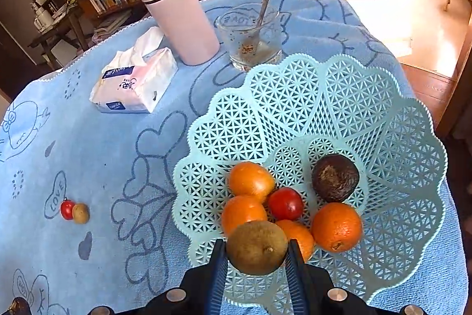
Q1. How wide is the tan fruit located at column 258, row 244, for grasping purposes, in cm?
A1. 2.7

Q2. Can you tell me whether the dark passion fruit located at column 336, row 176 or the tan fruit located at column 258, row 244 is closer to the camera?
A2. tan fruit

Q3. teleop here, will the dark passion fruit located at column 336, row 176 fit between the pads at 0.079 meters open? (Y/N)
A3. Y

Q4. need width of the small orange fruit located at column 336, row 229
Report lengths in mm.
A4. 35

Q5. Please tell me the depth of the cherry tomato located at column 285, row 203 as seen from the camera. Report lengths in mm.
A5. 195

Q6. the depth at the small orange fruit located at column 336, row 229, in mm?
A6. 166

